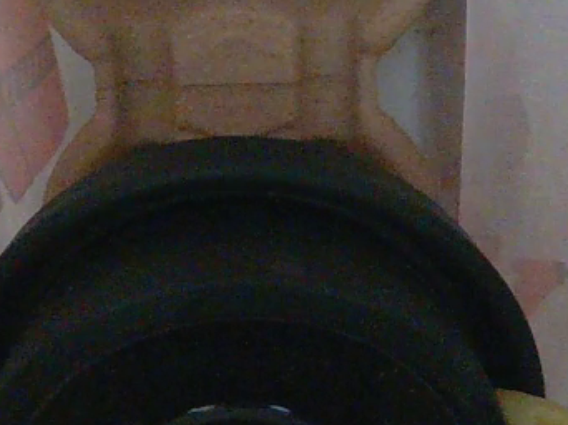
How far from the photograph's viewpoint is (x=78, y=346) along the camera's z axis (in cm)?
7.0

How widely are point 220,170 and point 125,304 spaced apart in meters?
0.02

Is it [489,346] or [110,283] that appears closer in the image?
[110,283]

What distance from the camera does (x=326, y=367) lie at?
0.240 feet

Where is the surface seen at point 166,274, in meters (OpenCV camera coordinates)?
(-0.013, 0.007, 0.071)

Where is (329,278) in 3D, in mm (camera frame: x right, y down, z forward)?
(5, 7, 73)

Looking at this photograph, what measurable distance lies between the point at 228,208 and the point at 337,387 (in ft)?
0.08

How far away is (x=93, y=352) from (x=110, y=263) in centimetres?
1.1

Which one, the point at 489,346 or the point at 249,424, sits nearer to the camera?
the point at 249,424

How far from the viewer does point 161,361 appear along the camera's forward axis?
71mm

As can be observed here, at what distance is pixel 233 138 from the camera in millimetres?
85

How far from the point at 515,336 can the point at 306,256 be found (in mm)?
37

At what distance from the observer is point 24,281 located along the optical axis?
0.273ft

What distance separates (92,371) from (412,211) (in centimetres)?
4.3

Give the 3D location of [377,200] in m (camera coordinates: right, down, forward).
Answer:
(0.012, -0.002, 0.082)

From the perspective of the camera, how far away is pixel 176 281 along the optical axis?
0.07 m

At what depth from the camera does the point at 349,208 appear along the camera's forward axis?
0.271ft

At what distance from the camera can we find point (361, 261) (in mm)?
79

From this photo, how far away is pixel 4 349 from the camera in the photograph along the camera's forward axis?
88 mm

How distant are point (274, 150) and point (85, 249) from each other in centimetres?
2.7
